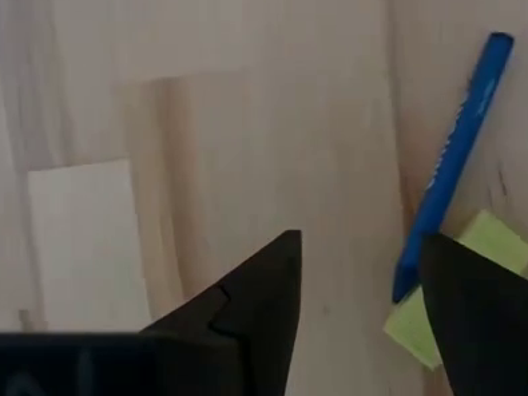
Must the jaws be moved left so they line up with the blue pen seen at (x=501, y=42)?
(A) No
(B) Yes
(A)
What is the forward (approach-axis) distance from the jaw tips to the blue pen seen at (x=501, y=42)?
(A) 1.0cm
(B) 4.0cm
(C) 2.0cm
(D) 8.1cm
(B)
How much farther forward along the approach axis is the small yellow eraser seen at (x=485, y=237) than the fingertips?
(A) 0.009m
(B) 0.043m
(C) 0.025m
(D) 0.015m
(C)
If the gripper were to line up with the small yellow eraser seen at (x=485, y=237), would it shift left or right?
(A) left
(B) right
(B)
